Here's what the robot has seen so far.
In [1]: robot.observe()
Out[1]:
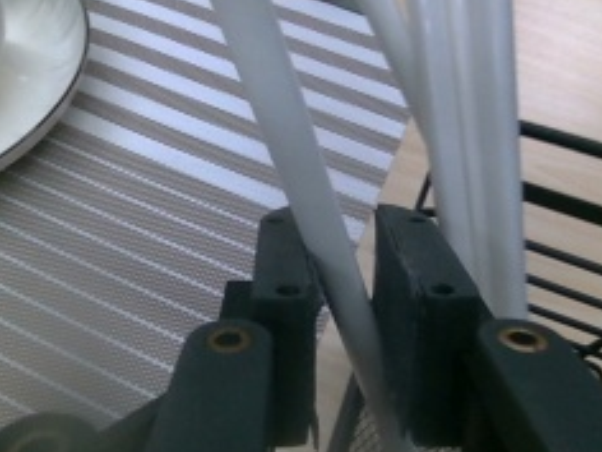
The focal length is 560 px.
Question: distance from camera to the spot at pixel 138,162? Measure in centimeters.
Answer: 28.2 cm.

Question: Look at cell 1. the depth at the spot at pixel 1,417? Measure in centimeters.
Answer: 22.0 cm.

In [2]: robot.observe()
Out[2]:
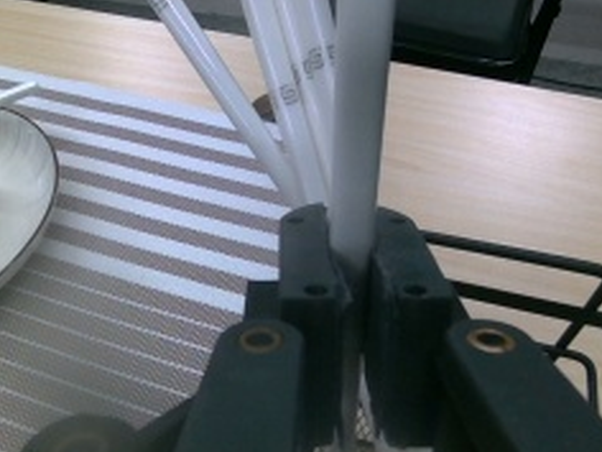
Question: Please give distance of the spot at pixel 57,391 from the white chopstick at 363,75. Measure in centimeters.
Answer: 25.4 cm.

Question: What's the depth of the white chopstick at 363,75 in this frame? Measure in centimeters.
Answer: 7.8 cm.

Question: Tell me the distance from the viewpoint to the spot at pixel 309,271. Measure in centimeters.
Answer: 8.4 cm.

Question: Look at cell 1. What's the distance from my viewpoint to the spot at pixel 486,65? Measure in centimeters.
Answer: 10.8 cm.

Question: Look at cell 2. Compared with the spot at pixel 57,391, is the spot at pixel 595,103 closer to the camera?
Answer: Nope.

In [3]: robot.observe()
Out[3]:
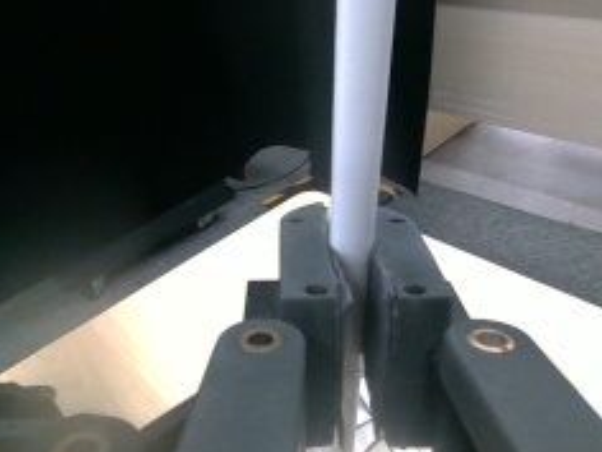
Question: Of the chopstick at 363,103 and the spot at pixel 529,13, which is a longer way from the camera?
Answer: The spot at pixel 529,13.

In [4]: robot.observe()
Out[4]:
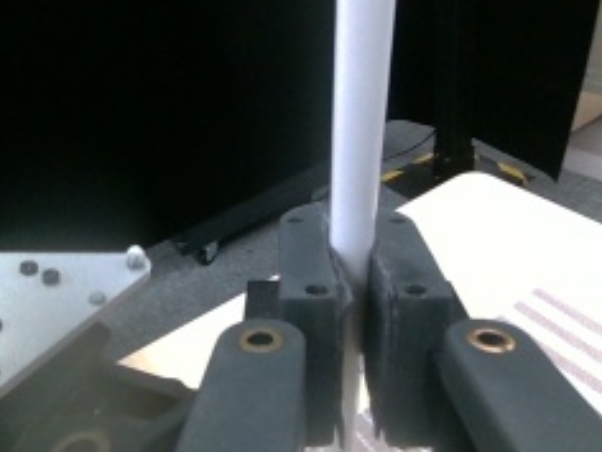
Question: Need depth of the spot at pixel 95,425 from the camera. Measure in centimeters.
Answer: 5.7 cm.

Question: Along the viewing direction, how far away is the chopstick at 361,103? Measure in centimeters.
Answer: 7.9 cm.

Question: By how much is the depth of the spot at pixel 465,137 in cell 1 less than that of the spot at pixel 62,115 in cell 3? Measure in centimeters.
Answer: 124.0 cm.

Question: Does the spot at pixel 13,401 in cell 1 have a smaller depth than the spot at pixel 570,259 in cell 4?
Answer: Yep.

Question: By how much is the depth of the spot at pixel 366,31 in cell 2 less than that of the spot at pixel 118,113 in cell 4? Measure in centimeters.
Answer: 120.4 cm.

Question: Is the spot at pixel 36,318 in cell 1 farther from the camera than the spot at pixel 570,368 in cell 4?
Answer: Nope.

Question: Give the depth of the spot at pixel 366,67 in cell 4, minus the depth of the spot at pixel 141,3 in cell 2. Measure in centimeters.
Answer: -165.7 cm.

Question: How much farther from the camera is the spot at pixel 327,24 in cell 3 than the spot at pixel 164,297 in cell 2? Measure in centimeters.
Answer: 122.8 cm.

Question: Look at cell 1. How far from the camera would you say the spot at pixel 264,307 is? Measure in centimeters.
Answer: 7.8 cm.

